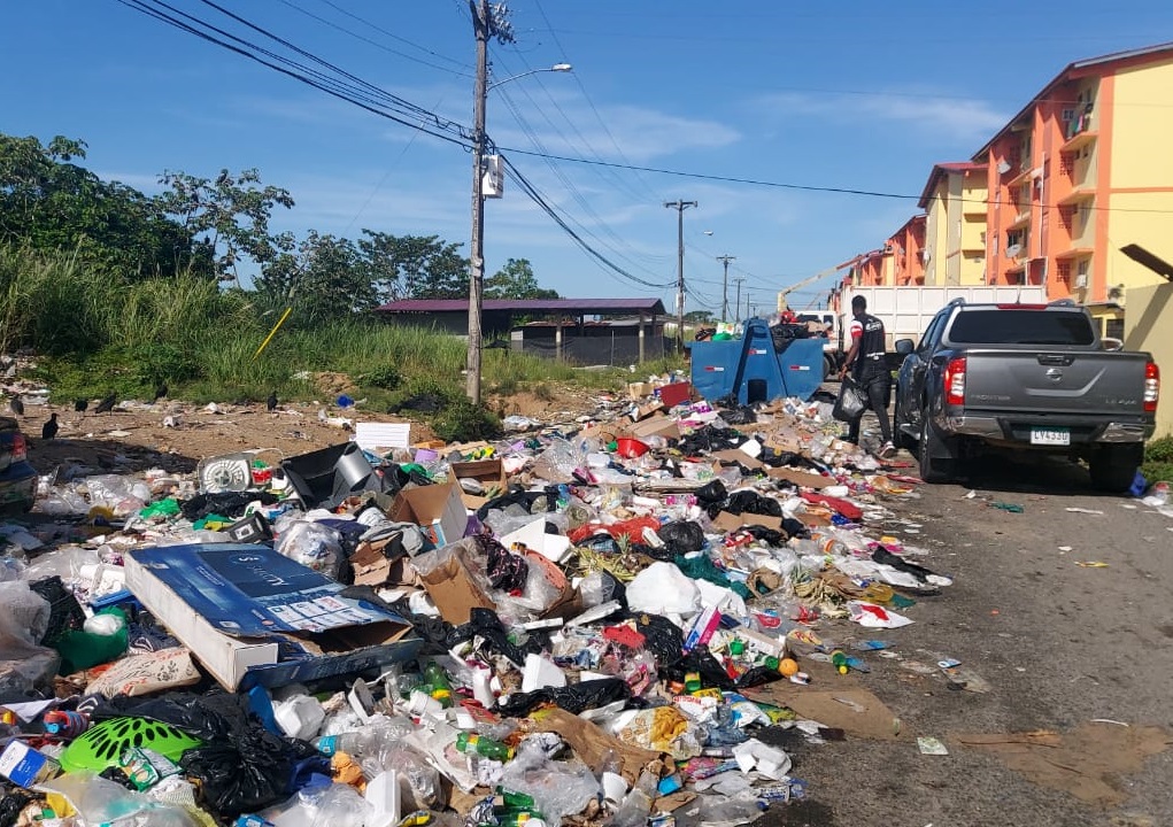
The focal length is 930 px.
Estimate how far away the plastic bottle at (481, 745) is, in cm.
368.2
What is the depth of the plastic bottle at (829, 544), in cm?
704.3
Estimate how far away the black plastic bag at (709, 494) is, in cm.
793.8
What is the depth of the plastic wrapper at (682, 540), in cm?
653.9
